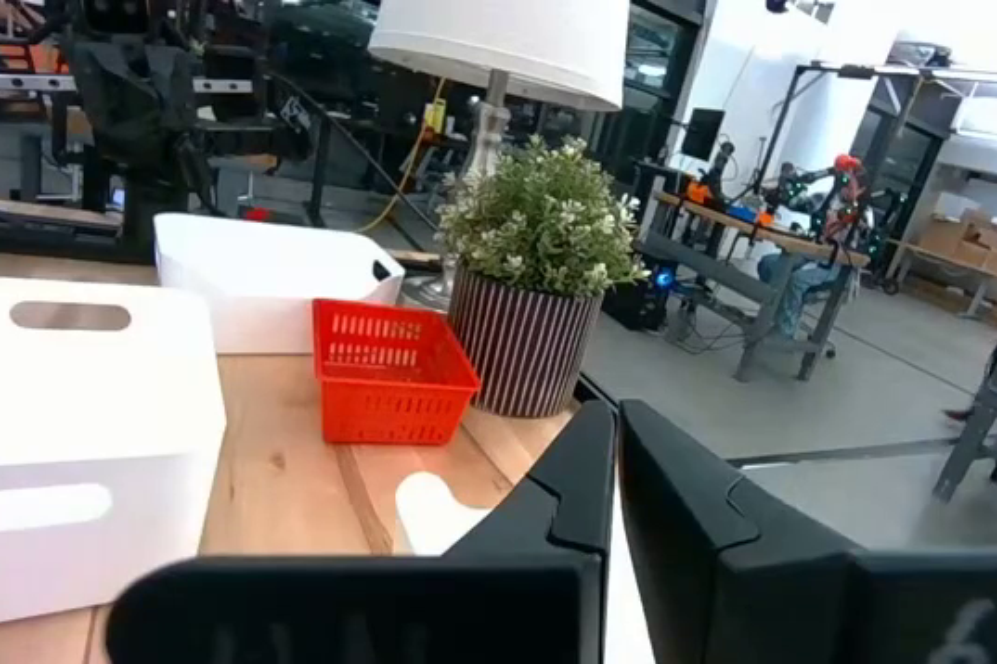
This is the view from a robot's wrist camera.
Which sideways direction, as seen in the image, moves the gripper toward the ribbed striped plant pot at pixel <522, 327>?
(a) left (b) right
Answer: a
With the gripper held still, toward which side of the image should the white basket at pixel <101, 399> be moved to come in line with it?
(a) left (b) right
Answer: b
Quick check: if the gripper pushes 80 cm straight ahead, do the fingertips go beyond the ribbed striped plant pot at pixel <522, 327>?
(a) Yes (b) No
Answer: a
